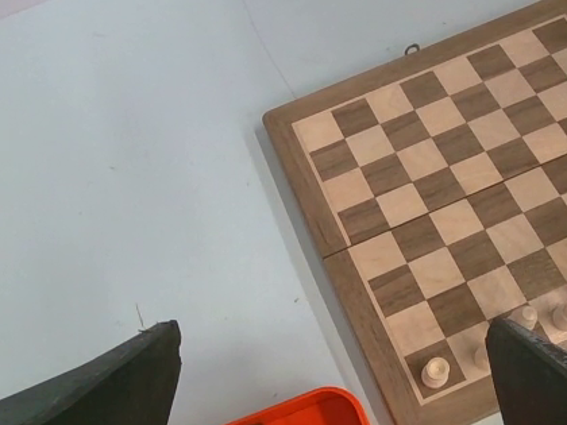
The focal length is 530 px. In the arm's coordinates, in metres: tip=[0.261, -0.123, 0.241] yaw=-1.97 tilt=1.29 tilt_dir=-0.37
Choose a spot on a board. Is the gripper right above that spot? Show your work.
Board: at (479, 174)
Going straight down, the gripper lands at: (378, 421)
Gap right in the picture ≈ 0.083 m
Gap up in the picture ≈ 0.172 m
Picture right, in the arm's axes = (cos(yaw), sin(yaw)) = (cos(-1.97), sin(-1.97)) = (-0.389, -0.921)
Picture up, in the arm's axes = (-sin(yaw), cos(yaw)) = (0.921, -0.389)
Move = gap right * picture right + gap up * picture up = 0.083 * (-0.389, -0.921) + 0.172 * (0.921, -0.389) = (0.126, -0.143) m
Target = tip + move = (0.261, -0.123) + (0.126, -0.143) = (0.387, -0.266) m
Length of the move = sqrt(0.126^2 + (-0.143)^2) = 0.191 m
Lined up (within 0.02 m)? 0.191 >= 0.02, so no
